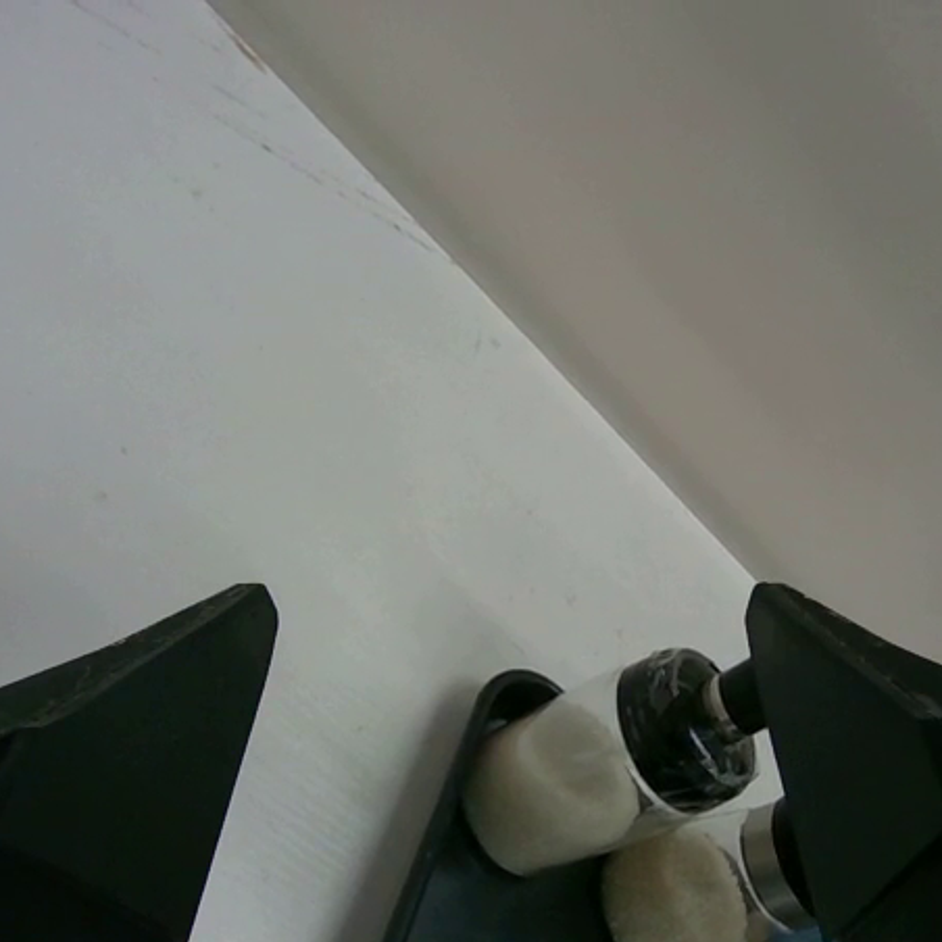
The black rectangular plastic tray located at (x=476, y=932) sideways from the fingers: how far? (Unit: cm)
1.7 cm left to line up with the black rectangular plastic tray located at (x=476, y=932).

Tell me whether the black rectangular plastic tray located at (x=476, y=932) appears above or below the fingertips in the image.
In the image, the black rectangular plastic tray located at (x=476, y=932) is below the fingertips.

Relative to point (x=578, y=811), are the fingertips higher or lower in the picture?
In the picture, the fingertips appear higher than point (x=578, y=811).

